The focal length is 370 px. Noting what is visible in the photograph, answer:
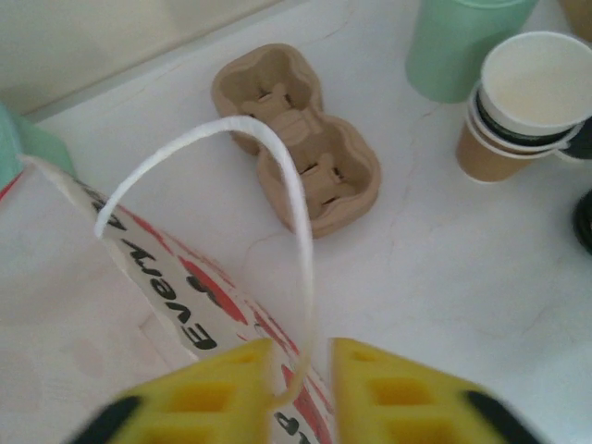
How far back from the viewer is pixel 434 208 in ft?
1.30

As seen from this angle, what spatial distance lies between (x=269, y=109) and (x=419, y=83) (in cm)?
17.9

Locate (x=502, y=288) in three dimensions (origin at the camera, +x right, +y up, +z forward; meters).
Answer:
(0.207, -0.067, 0.363)

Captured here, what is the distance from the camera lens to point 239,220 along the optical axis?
423 mm

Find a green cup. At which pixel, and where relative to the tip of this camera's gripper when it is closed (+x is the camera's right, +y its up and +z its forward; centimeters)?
[462,47], offset (15.9, 20.2, 25.3)

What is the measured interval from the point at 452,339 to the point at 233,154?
319 millimetres

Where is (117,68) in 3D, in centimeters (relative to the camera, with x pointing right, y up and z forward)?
(-26.1, 22.2, 52.4)

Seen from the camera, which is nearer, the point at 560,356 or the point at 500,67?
the point at 500,67

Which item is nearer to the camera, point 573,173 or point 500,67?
point 500,67

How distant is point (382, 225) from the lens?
398 millimetres

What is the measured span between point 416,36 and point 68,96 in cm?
47.9

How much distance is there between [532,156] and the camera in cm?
30.5

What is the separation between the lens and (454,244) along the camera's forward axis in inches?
15.02

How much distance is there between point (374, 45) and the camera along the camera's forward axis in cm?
46.5

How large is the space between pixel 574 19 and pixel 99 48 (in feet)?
1.97

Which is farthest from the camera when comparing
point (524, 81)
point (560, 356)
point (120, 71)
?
point (120, 71)

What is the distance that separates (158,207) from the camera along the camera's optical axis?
442 millimetres

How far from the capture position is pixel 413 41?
39.9 centimetres
